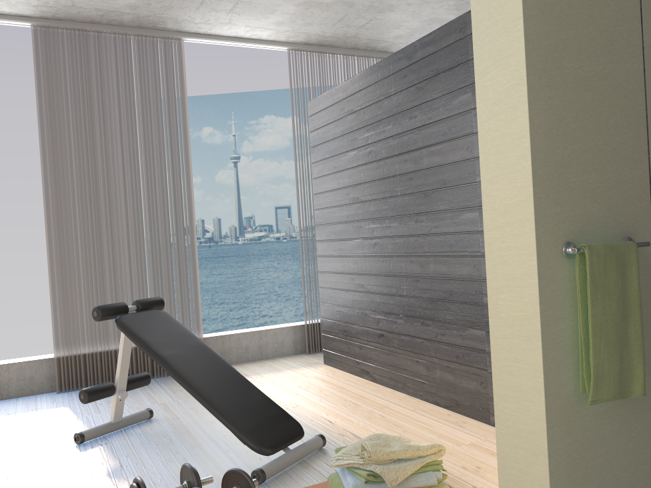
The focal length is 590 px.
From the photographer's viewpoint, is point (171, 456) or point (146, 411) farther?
point (146, 411)

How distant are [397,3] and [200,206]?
3110 cm

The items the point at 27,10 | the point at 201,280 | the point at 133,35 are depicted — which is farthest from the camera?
the point at 201,280

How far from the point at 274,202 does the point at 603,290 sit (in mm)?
32994

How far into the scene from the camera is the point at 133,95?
184 inches

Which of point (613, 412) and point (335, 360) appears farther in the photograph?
point (335, 360)

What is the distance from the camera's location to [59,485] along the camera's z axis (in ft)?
8.67

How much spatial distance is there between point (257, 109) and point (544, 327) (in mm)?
33988

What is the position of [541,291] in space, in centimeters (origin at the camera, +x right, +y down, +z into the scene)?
(57, 13, 156)

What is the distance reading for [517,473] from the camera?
1661mm

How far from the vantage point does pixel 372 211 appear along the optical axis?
158 inches

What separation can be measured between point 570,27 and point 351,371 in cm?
323

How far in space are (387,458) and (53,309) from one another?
3146 millimetres

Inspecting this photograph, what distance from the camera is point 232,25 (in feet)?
15.5

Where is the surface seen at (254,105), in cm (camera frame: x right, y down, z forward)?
(-410, -800, 3428)

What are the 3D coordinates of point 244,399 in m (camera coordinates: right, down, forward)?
(-0.39, 0.75, 2.86)

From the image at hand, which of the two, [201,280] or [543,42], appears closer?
[543,42]

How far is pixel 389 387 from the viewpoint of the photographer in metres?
3.94

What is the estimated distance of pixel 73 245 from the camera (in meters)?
4.46

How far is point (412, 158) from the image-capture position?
355cm

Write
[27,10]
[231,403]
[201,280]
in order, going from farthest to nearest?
[201,280]
[27,10]
[231,403]

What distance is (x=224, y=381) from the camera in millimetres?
2937

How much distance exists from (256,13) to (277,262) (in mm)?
30016
